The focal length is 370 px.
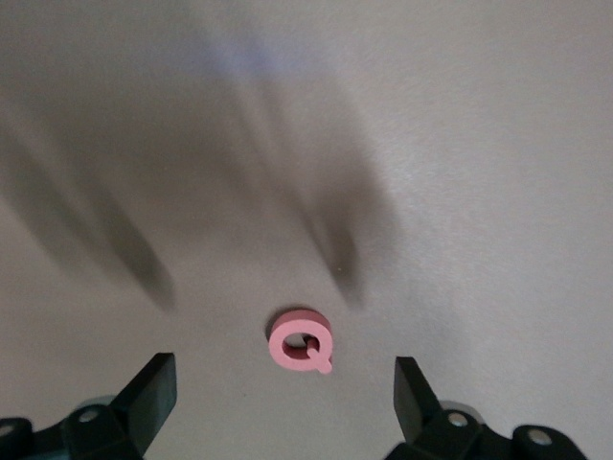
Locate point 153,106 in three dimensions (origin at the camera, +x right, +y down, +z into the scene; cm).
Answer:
(-6.0, -4.9, 14.3)

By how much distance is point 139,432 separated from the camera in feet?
0.386

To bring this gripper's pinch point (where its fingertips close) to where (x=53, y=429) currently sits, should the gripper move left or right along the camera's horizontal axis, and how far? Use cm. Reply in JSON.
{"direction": "left", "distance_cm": 6.3}

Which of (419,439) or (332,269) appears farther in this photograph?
(332,269)

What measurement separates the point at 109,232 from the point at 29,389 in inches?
4.43

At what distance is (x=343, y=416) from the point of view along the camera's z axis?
215mm

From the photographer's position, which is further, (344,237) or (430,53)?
(344,237)

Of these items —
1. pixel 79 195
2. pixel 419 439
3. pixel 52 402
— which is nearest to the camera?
pixel 419 439

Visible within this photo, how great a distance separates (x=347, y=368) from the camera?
0.201 meters

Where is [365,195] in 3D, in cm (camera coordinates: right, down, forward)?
(2.4, -1.7, 16.1)

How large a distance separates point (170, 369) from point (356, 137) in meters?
0.118

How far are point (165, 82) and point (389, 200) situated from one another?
0.102m

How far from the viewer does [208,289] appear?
0.178 meters

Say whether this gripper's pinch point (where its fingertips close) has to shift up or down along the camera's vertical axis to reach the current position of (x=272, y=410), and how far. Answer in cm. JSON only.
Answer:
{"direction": "down", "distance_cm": 3.9}

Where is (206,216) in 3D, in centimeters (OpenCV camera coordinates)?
(-4.5, -0.8, 16.3)

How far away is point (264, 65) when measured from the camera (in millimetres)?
138

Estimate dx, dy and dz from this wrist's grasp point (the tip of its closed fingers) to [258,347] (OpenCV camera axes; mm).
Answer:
(-16, -3, 29)

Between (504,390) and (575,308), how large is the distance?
61mm

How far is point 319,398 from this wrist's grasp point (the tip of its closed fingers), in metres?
0.056

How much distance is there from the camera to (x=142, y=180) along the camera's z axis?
0.155 metres

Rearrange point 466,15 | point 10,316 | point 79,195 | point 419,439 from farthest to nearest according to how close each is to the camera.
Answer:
point 10,316 → point 79,195 → point 466,15 → point 419,439

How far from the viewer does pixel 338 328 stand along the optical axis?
0.622ft

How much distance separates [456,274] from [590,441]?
0.157 meters

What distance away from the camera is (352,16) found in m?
0.132

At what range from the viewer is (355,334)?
7.55 inches

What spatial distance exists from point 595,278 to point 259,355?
0.172 metres
